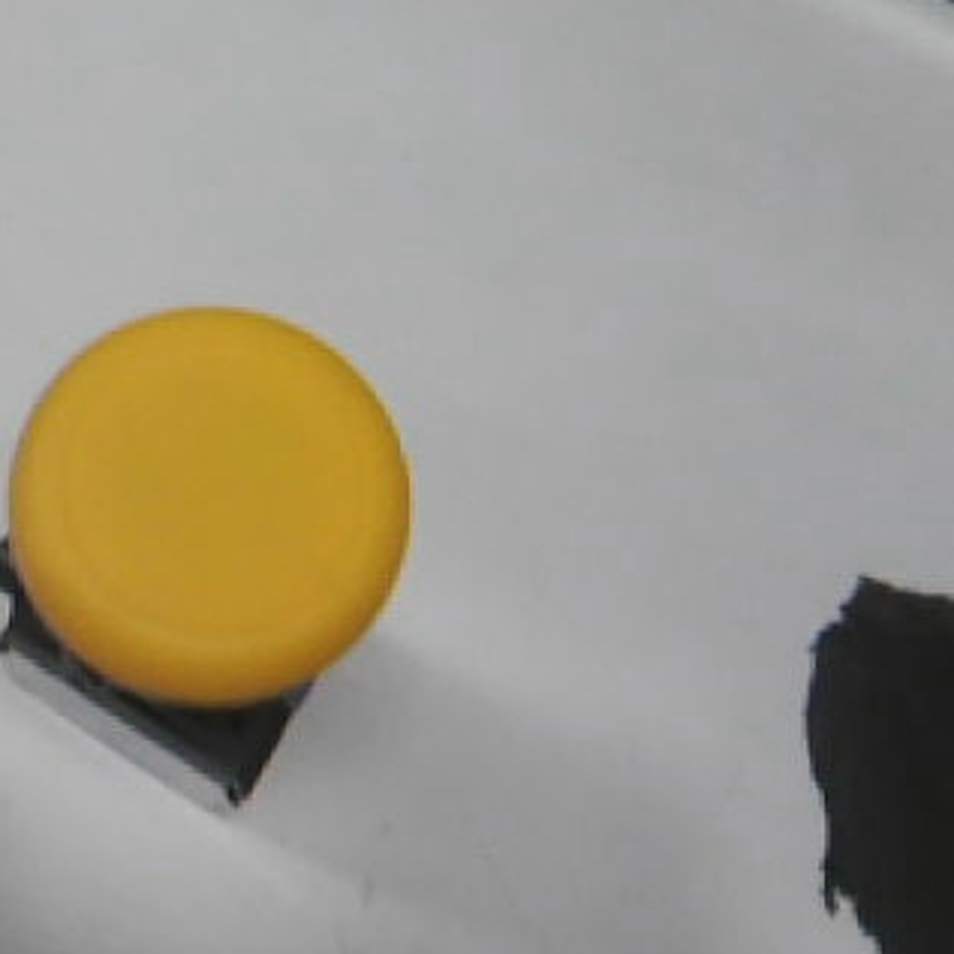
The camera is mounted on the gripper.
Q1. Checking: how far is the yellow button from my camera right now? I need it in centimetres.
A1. 14.0

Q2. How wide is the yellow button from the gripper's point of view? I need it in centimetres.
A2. 3.8

